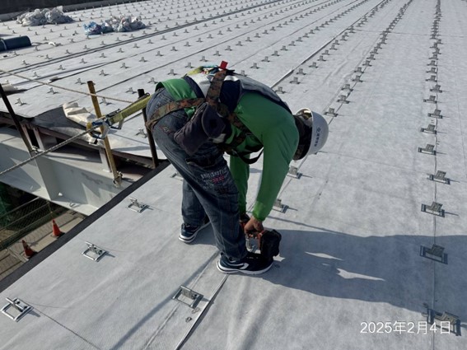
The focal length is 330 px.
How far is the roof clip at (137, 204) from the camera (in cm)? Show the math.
Edge pixels: (129, 198), (148, 208)
Real span ≈ 22.1 cm
Span in the image = sqrt((148 - 129)^2 + (208 - 198)^2) = 21 px
Distance from the camera = focal length * real span / span in the image = 330 * 22.1 / 21 = 347.3 cm
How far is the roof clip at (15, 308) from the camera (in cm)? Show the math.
Edge pixels: (5, 298), (29, 311)
Real span ≈ 19.2 cm
Span in the image = sqrt((29 - 5)^2 + (311 - 298)^2) = 27 px
Distance from the camera = focal length * real span / span in the image = 330 * 19.2 / 27 = 234.7 cm
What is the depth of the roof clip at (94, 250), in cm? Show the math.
Edge pixels: (85, 242), (106, 253)
Real span ≈ 20.3 cm
Span in the image = sqrt((106 - 85)^2 + (253 - 242)^2) = 24 px
Distance from the camera = focal length * real span / span in the image = 330 * 20.3 / 24 = 279.1 cm
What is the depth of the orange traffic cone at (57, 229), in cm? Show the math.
Edge pixels: (52, 220), (62, 234)
Real span ≈ 36.2 cm
Span in the image = sqrt((62 - 52)^2 + (234 - 220)^2) = 17 px
Distance from the camera = focal length * real span / span in the image = 330 * 36.2 / 17 = 702.7 cm
